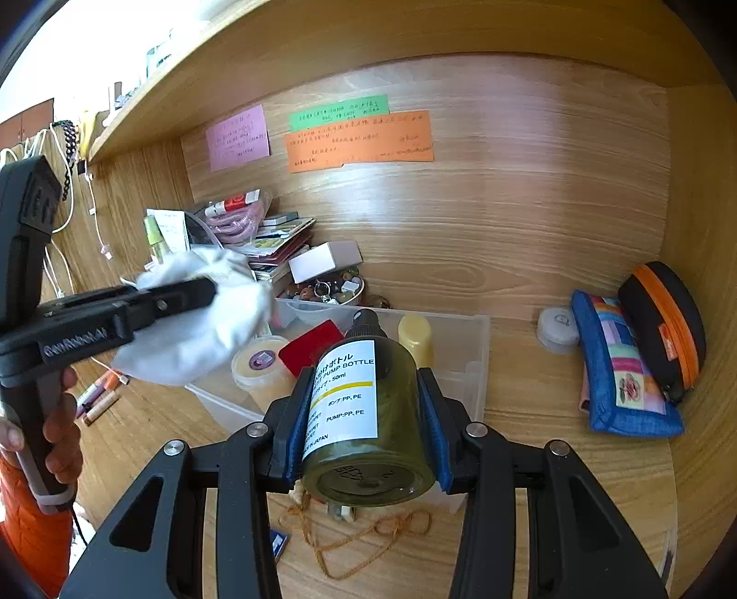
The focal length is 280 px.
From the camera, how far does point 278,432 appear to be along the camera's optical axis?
0.07m

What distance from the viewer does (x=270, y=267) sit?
366 mm

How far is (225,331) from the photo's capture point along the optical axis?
14.5cm

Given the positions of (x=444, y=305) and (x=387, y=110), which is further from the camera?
(x=444, y=305)

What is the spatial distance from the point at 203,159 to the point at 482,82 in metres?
0.47

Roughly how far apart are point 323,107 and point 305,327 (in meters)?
0.29

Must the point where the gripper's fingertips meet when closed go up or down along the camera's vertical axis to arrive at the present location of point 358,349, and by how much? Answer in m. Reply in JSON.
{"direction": "up", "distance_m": 0.022}

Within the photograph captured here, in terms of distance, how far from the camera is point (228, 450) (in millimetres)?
63

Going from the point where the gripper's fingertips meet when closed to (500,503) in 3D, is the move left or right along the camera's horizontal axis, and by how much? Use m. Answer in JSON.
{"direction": "right", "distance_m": 0.029}

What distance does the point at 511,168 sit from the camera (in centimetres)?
26.3

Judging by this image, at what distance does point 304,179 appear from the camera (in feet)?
1.23

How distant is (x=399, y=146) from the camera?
301 millimetres

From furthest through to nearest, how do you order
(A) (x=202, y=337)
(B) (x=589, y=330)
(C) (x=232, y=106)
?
(C) (x=232, y=106) > (B) (x=589, y=330) > (A) (x=202, y=337)

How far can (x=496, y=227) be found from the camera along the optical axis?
308mm

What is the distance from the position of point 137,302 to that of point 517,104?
0.37m

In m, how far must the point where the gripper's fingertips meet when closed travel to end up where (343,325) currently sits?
0.19

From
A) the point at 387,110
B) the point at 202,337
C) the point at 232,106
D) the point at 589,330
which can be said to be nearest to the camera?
the point at 202,337

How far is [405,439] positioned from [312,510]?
17.9 centimetres

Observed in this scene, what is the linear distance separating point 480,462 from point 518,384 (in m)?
0.25

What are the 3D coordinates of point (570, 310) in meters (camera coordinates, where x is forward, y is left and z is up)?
(0.300, -0.268, -0.005)

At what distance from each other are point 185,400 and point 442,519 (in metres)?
0.32

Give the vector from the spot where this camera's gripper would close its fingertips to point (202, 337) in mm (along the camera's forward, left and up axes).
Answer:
(11, 91, 19)

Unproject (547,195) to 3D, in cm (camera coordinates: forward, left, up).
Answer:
(25.8, -21.0, 12.8)

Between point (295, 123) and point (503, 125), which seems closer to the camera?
point (503, 125)

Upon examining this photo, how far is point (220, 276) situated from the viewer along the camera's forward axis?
6.42 inches

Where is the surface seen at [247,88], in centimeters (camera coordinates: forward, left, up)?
(24.5, 14.1, 26.1)

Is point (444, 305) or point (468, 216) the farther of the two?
point (444, 305)
